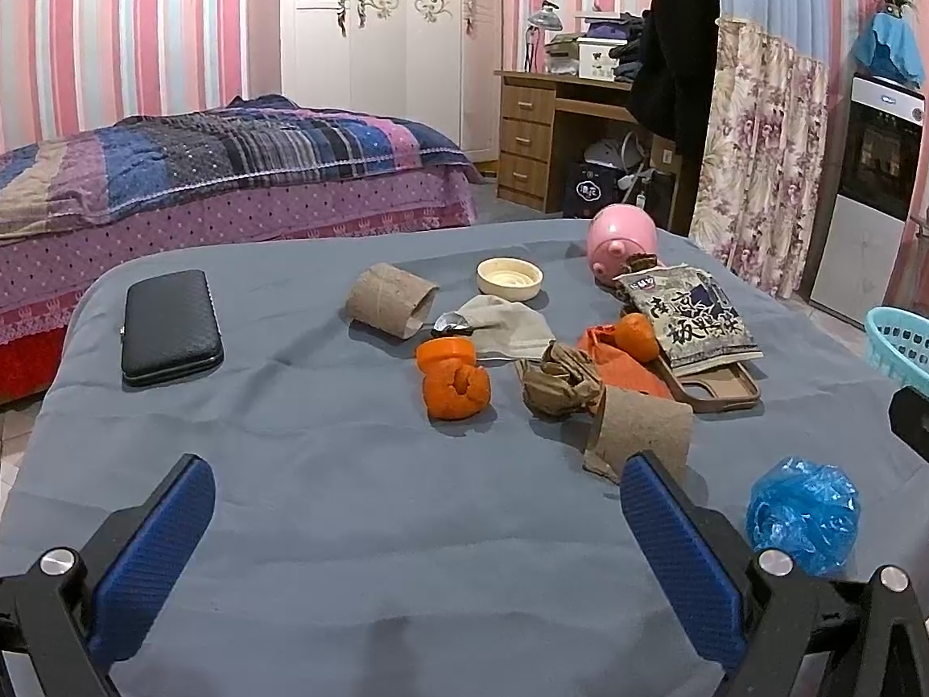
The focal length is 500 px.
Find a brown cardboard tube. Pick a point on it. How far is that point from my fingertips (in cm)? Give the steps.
Where the fingertips would meet: pixel (413, 450), depth ≈ 13.1 cm
Brown cardboard tube: pixel (390, 299), depth ≈ 37.9 cm
Ahead = object depth − fingertip depth = 37.9 − 13.1 = 24.8 cm
Right of the fingertips ≈ -1.8 cm
Down from the fingertips ≈ -5.0 cm
Distance = √(ahead² + right² + down²) = √(24.8² + (-1.8)² + (-5.0)²) = 25.4 cm
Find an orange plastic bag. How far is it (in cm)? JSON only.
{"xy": [617, 369], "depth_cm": 34.4}
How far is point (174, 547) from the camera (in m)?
0.088
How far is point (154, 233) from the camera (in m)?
1.019
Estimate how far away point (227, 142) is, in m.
1.145
